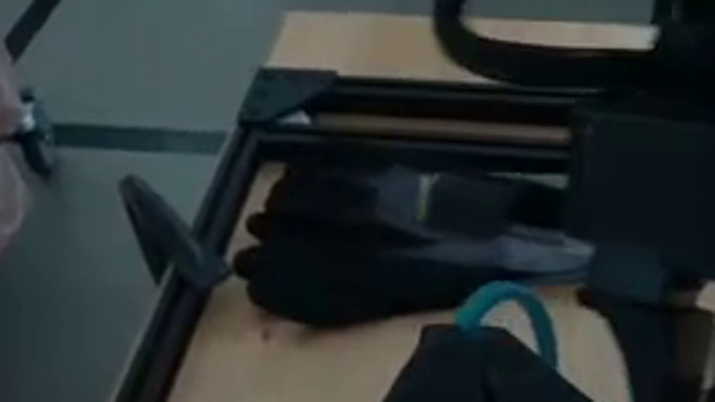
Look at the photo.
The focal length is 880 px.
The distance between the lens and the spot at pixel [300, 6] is 206.1 cm.
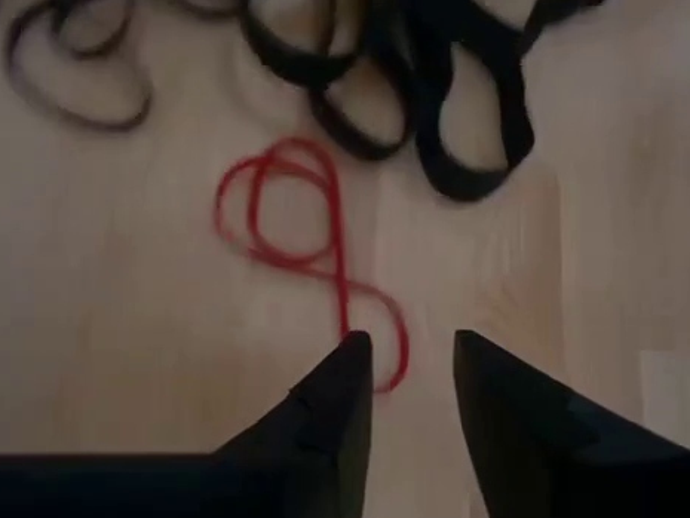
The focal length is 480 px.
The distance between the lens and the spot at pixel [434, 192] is 18.4 cm.
